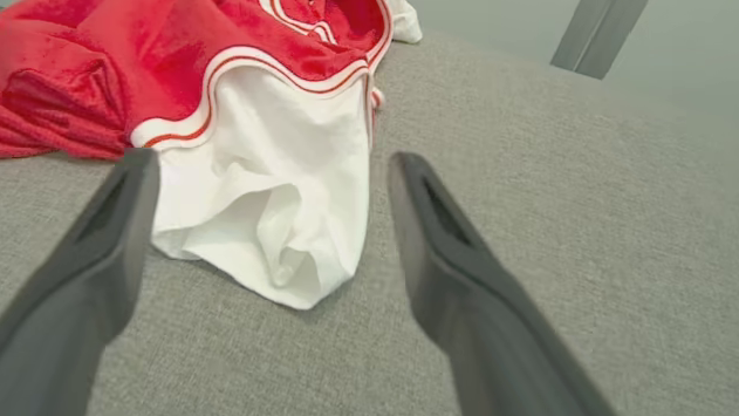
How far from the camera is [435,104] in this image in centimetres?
38.1

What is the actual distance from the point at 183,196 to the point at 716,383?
0.232m

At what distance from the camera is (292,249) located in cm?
22.9

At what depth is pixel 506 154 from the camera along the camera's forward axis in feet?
1.167

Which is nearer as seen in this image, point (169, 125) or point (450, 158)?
point (169, 125)

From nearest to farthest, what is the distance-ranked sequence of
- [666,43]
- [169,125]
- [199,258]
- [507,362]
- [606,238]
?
[507,362]
[199,258]
[169,125]
[606,238]
[666,43]

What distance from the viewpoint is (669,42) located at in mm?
784

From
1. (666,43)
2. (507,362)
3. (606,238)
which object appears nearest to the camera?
(507,362)

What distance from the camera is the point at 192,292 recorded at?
22.7 cm

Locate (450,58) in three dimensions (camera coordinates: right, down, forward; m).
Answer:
(0.063, -0.118, 0.461)

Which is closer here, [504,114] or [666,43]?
[504,114]

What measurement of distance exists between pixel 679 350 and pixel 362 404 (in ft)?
0.477

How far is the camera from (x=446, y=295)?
0.283ft

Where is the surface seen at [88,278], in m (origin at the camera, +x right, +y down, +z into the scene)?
(-0.037, 0.010, 0.073)

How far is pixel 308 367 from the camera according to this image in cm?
22.1

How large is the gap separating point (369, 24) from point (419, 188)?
1.143 ft

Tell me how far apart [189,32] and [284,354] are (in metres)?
0.168

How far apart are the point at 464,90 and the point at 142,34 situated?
0.732 ft

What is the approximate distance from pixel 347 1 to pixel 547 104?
0.160m

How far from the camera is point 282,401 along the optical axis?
210 mm

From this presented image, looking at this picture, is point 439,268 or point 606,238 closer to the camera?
point 439,268

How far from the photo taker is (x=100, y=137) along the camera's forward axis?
0.253 meters

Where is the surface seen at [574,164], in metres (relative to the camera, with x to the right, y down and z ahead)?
(0.119, -0.027, 0.368)
